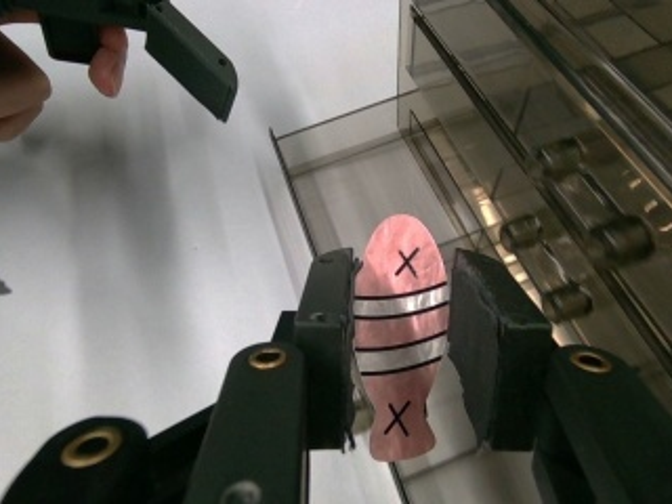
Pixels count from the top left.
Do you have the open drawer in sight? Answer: yes
